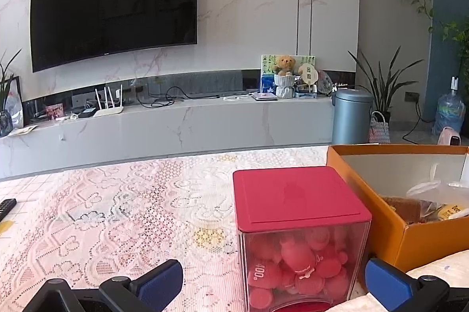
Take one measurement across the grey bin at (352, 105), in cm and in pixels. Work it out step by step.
Real span ≈ 22.4 cm
Edges: (334, 116), (370, 116)
Span in the image = 370 - 334 = 36 px
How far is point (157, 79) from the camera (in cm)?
176.9
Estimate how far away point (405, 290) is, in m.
0.097
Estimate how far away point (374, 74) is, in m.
2.073
